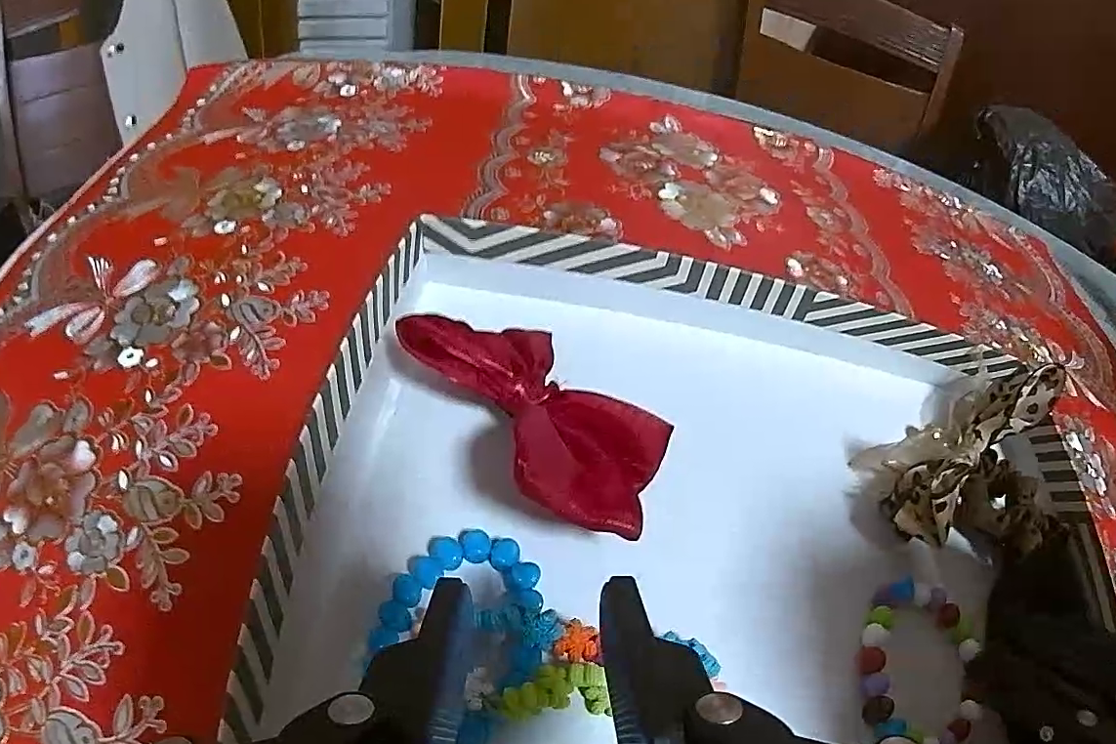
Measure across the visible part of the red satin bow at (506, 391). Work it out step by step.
Real span ≈ 10.1 cm
Endpoints: (407, 316), (639, 491)
Span in pixels = √((639 − 407)² + (491 − 316)²) = 291 px
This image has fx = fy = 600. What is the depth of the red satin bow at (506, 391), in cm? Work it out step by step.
Depth = focal length × real span ÷ span in pixels = 600 × 10.1 ÷ 291 = 20.8 cm
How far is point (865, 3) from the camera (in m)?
0.626
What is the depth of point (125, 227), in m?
0.285
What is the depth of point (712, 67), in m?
0.792
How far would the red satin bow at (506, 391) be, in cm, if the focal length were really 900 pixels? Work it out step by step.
Depth = focal length × real span ÷ span in pixels = 900 × 10.1 ÷ 291 = 31.2 cm
